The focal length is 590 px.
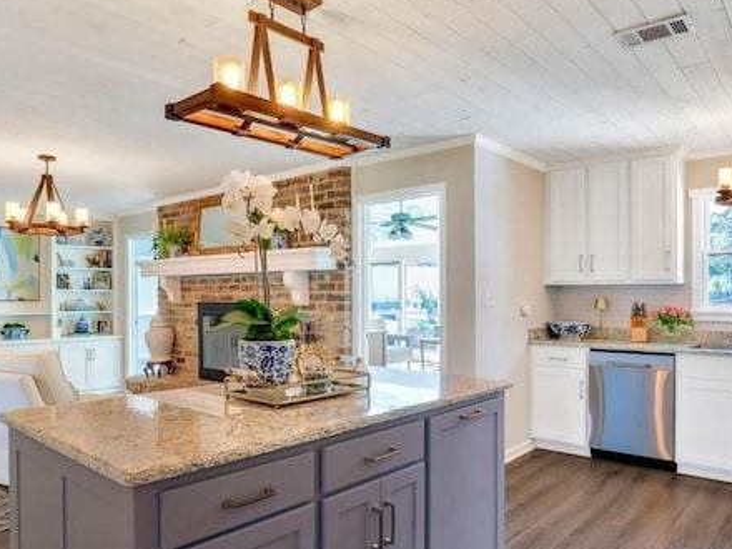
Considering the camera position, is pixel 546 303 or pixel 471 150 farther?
pixel 546 303

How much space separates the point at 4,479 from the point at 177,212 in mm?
3587

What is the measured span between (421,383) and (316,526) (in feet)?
3.22

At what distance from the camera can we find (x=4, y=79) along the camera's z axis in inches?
119

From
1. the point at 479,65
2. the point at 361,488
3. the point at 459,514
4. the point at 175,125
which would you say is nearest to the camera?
the point at 361,488

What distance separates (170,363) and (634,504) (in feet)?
16.1

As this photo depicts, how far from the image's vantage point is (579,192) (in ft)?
16.4

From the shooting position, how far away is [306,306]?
5144 millimetres

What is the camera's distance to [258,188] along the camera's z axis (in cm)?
203

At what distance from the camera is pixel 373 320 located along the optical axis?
16.5ft

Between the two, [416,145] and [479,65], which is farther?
[416,145]

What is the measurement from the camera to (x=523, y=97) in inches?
136

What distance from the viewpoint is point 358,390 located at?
2.35 m

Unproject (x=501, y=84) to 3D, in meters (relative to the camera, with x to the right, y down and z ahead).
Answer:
(0.72, -1.01, 3.25)

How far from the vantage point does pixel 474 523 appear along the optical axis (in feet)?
7.83

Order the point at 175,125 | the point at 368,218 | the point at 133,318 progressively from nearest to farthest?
the point at 175,125, the point at 368,218, the point at 133,318

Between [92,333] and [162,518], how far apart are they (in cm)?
704

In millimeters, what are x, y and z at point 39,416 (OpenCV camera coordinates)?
(-1086, 473, 1869)

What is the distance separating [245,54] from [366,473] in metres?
1.98

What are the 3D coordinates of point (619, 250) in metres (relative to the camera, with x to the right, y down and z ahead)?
(2.02, -0.18, 4.80)

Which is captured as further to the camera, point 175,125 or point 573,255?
point 573,255

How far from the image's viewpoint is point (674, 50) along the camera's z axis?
2.86 meters

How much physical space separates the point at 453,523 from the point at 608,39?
86.0 inches
